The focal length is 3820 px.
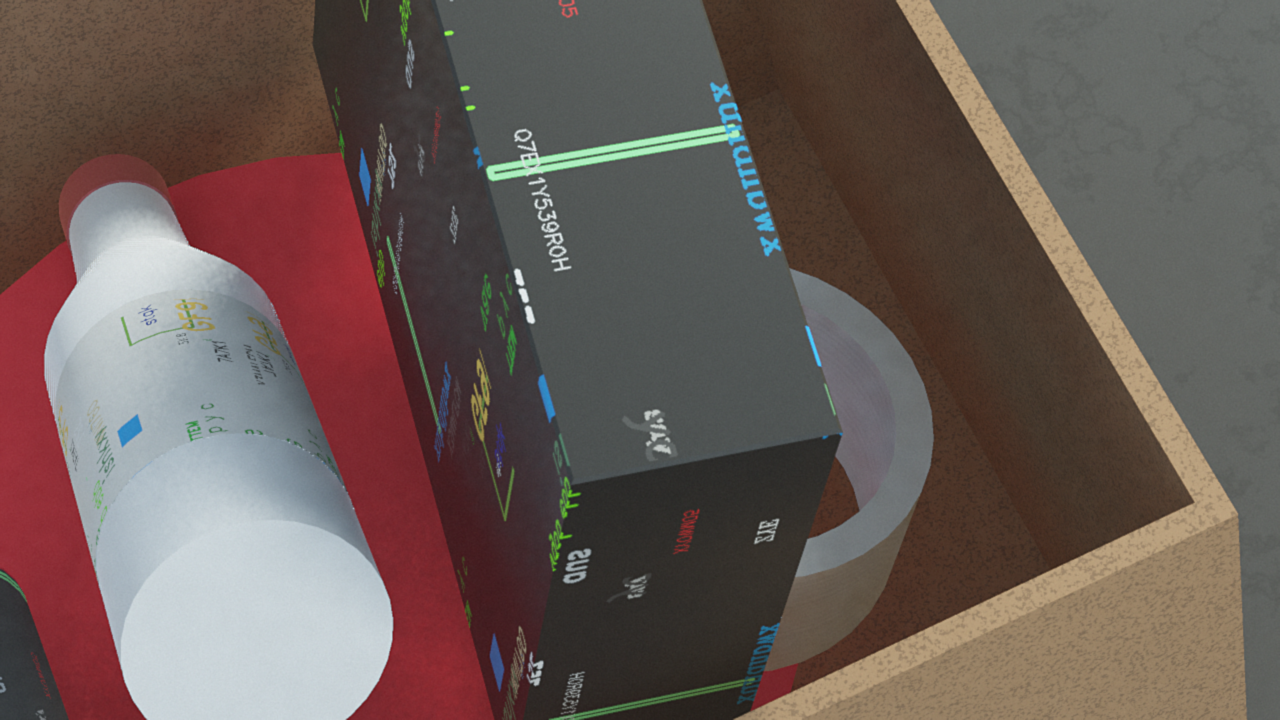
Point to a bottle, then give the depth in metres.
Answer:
[203, 473], 0.840 metres

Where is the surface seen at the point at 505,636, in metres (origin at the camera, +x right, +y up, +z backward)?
(-0.031, -0.063, -0.868)

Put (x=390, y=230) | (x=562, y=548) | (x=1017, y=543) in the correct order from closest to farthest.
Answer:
1. (x=562, y=548)
2. (x=390, y=230)
3. (x=1017, y=543)

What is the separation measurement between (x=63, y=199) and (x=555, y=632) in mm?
258

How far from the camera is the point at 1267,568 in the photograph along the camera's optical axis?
1.072 metres

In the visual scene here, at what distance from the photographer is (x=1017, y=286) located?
93.2 centimetres

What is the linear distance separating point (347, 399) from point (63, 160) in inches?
4.15

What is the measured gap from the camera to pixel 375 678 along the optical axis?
2.774 ft

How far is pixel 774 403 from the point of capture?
30.57 inches

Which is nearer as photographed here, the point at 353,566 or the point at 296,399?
the point at 353,566

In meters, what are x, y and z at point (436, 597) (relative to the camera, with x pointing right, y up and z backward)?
(-0.054, -0.063, -1.014)

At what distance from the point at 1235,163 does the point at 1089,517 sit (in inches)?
7.74

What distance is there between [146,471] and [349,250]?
0.204 metres

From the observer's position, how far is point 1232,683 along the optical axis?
91.3 centimetres

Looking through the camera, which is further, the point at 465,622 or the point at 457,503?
the point at 465,622

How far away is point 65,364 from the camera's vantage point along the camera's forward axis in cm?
91.9

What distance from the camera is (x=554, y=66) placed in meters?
0.810

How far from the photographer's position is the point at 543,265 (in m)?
0.786
